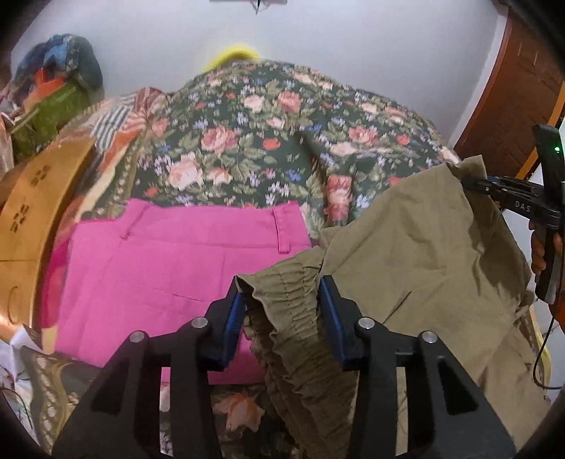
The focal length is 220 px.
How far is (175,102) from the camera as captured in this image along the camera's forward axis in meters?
0.371

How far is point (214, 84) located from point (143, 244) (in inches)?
15.07

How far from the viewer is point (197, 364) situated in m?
0.055

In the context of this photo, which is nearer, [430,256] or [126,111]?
[430,256]

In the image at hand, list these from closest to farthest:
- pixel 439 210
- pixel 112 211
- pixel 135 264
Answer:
pixel 135 264
pixel 439 210
pixel 112 211

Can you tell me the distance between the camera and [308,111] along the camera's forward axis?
35.5cm

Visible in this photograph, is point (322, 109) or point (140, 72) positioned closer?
point (322, 109)

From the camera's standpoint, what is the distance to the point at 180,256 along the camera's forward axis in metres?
0.167

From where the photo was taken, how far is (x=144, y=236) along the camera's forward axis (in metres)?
0.171

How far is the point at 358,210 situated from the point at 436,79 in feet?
6.183

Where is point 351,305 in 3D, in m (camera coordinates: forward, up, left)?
(0.086, -0.034, -0.029)

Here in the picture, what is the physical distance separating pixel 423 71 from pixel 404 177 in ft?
5.511

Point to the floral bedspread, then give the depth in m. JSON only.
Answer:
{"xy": [247, 141], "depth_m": 0.302}

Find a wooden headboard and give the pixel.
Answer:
(31, 197)

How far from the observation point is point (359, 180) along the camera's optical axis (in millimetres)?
224

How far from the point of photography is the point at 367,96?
1.412 ft

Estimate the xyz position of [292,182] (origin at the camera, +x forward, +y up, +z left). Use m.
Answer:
(0.261, 0.055, -0.011)

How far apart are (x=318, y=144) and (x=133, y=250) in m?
0.246

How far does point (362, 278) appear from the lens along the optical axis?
140 millimetres
